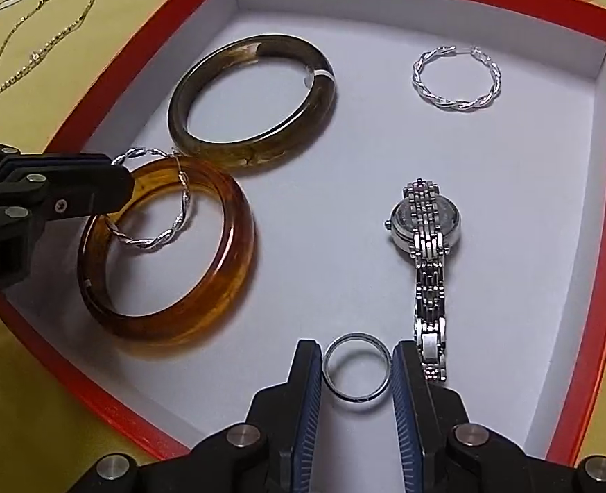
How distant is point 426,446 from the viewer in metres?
0.074

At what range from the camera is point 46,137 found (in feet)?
0.651

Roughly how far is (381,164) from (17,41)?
1.129ft

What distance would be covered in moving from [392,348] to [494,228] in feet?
0.175

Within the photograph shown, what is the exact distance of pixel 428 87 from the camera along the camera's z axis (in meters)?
0.166

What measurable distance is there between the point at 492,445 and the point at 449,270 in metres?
0.069

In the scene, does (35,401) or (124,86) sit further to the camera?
(124,86)

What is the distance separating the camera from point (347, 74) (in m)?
0.178

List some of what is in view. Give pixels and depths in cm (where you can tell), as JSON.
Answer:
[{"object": "watch", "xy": [427, 257], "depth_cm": 12.9}, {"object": "plain silver ring", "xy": [358, 377]}, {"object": "amber bangle", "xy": [170, 249]}, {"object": "box floor", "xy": [521, 159], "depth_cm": 14.3}]

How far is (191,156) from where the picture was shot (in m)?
0.167

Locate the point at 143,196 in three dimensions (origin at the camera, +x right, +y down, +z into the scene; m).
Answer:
(-0.066, -0.020, 0.167)

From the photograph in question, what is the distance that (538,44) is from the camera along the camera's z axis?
15.3 centimetres

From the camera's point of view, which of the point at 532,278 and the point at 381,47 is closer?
the point at 532,278

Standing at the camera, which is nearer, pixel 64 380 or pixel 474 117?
pixel 64 380

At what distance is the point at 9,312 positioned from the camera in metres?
0.128

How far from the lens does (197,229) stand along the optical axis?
155 millimetres

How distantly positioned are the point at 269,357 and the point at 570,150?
135 mm

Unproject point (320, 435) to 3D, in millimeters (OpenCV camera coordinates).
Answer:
(4, 55, 117)
